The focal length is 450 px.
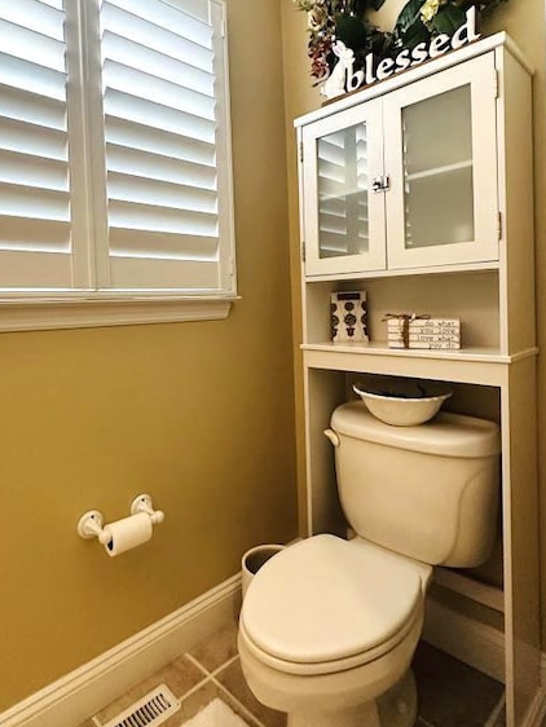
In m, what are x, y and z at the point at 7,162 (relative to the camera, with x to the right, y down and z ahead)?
(-0.67, -0.50, 1.02)

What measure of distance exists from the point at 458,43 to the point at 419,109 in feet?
0.60

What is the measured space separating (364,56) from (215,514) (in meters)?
1.63

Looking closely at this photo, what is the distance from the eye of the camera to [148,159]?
1294mm

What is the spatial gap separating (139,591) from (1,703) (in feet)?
1.33

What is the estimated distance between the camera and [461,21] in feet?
4.02

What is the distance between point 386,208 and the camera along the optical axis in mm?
1326

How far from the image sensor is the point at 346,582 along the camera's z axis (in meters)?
1.21

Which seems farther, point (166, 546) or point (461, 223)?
point (166, 546)

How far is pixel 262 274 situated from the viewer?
5.65ft

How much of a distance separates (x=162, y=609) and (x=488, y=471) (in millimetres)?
1069

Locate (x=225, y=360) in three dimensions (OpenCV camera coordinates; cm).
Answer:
(-18, -2, 162)

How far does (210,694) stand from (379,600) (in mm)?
659

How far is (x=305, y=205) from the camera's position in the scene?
1513 millimetres

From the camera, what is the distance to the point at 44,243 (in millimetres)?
1106

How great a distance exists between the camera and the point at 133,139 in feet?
4.10

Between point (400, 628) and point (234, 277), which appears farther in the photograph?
point (234, 277)

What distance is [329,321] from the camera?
1661mm

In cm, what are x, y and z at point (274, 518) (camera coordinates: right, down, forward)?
(-1, 59, 187)

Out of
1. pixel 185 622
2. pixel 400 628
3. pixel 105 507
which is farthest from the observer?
pixel 185 622

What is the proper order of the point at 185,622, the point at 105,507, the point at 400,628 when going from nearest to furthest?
the point at 400,628 < the point at 105,507 < the point at 185,622

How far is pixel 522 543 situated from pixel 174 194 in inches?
54.5

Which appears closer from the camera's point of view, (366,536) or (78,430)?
(78,430)
